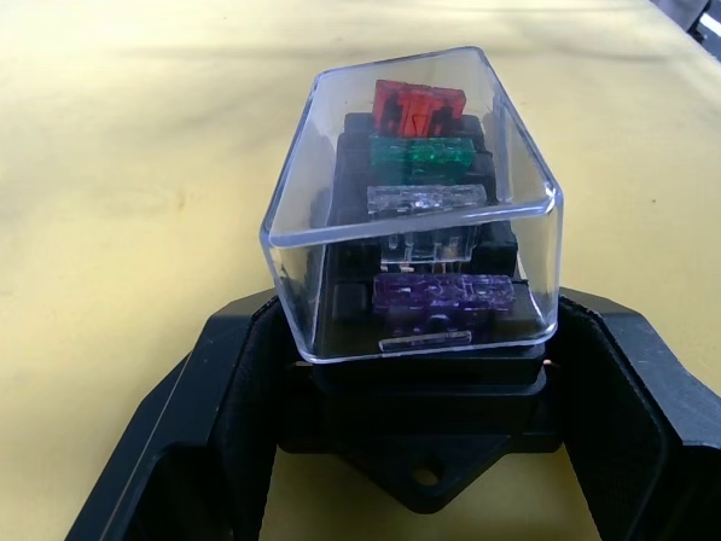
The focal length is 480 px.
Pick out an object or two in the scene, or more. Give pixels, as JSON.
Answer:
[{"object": "clear cover", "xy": [406, 203]}]

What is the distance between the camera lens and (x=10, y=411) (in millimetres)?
97

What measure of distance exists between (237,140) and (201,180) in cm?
2.6

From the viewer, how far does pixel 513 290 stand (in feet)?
0.227

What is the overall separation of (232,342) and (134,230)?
8.5 cm

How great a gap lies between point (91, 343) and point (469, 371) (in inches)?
3.38

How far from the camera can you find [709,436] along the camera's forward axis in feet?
0.176

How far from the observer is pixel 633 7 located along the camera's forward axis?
28.4 centimetres

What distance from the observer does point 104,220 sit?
140mm

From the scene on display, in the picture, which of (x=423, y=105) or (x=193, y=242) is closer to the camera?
(x=423, y=105)

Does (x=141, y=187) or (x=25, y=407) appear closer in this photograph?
(x=25, y=407)

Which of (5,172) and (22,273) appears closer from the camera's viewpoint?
(22,273)

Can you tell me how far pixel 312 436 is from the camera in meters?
0.080

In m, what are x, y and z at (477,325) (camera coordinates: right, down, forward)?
(0.017, 0.008, 0.069)

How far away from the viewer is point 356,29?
0.835ft

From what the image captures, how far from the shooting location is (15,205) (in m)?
0.146

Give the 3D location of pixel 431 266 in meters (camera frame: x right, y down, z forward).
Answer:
(0.011, -0.001, 0.072)

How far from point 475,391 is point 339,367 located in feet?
0.068
